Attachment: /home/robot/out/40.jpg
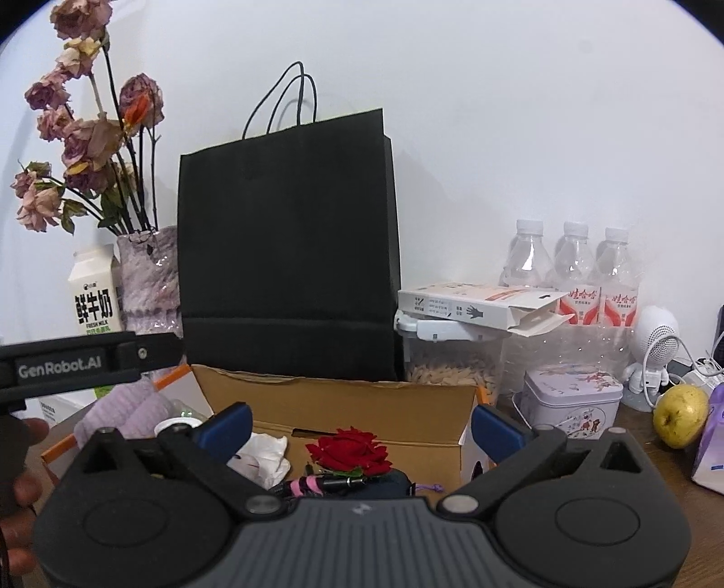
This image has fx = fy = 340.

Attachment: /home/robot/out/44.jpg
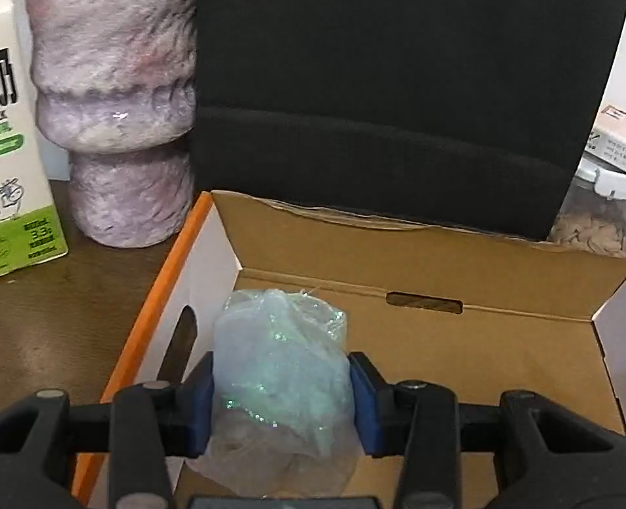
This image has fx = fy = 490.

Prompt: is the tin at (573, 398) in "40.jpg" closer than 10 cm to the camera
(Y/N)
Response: N

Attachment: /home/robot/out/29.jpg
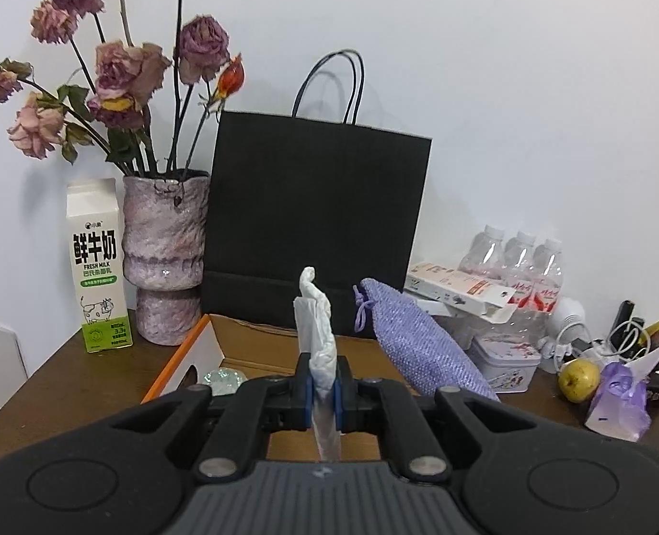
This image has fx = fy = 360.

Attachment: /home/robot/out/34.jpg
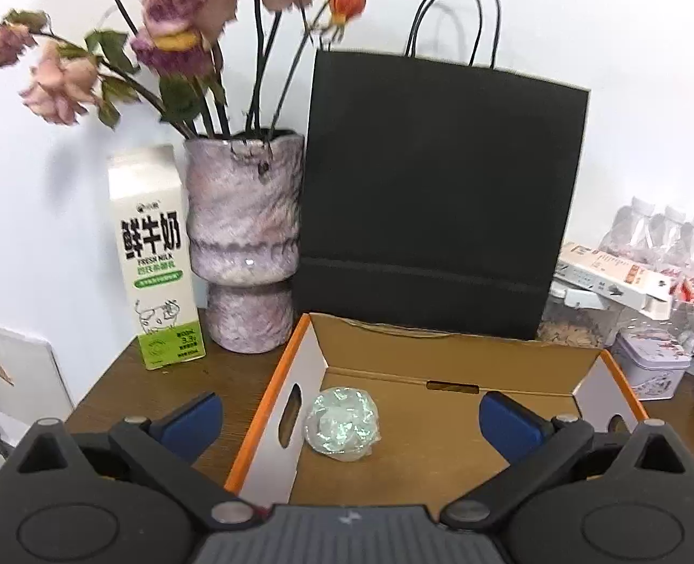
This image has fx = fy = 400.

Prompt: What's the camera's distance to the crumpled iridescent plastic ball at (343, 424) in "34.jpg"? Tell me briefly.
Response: That's 29.8 cm.

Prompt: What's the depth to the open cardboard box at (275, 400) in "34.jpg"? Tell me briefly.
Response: About 29.5 cm from the camera.

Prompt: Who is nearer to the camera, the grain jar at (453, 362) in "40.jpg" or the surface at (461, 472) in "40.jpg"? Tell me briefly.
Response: The surface at (461, 472) in "40.jpg" is the nearer one.

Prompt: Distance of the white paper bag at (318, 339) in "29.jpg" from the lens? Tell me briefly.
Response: Its depth is about 12.0 cm.

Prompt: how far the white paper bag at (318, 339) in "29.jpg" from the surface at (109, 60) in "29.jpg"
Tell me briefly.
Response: 33.2 cm or so.

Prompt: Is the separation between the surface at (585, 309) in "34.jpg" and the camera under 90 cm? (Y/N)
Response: Y

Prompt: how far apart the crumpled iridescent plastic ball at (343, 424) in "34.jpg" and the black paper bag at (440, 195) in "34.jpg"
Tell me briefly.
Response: Approximately 21.5 cm.

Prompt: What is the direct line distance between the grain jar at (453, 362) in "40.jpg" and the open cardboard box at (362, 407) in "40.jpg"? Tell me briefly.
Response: I'd say 10.1 cm.

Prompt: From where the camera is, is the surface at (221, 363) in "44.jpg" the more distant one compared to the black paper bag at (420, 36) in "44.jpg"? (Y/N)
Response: N

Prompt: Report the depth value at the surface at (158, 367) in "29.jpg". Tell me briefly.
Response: Looks like 42.4 cm.

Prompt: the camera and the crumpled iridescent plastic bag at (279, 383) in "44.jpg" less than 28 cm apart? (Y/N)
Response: Y

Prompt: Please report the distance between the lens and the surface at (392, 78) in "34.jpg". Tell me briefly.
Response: About 31.8 cm from the camera.

